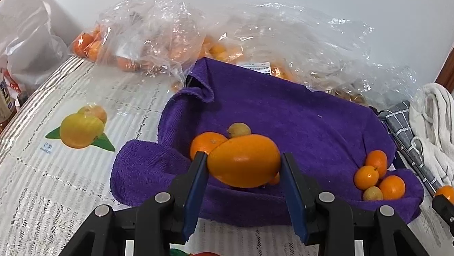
1. Using the purple towel at x=301, y=113 as the anchor, which vertical direction in the image is the large orange at x=243, y=159? Pick up or down.
A: down B: up
A
2. Should the purple towel at x=301, y=113 be moved right or left so that it lands in the horizontal middle of the photo?
A: left B: right
A
3. If the purple towel at x=301, y=113 is the reference, is the large orange at x=243, y=159 farther from the camera or closer?
A: closer B: farther
A
